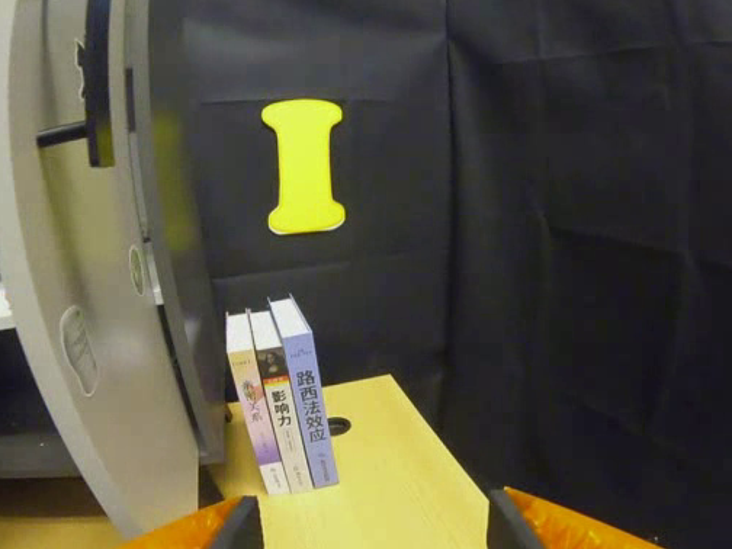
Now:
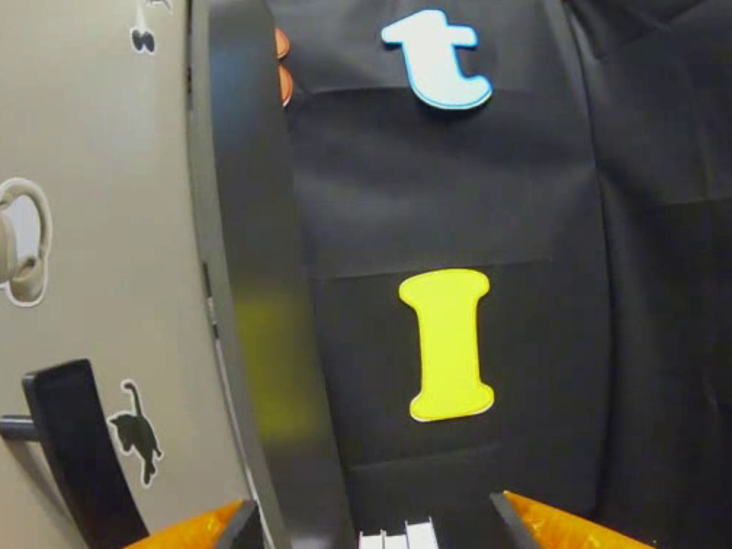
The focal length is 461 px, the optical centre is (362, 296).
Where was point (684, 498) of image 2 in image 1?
[530, 318]
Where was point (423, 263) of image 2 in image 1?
[285, 94]
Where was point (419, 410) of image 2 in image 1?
[276, 223]
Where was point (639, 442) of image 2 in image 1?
[481, 269]
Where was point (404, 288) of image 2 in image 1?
[266, 112]
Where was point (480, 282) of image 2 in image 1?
[334, 112]
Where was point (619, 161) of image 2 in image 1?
[467, 32]
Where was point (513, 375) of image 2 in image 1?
[362, 195]
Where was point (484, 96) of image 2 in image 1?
out of view
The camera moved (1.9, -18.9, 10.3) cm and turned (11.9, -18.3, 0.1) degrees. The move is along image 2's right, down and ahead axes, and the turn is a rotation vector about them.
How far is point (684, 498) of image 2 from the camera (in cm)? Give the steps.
Same point in image 1: (530, 318)
Lens distortion: too large to triangulate
Estimated depth ≈ 58.7 cm
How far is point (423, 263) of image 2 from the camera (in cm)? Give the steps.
Same point in image 1: (285, 94)
Lens distortion: too large to triangulate
Estimated depth ≈ 74.2 cm
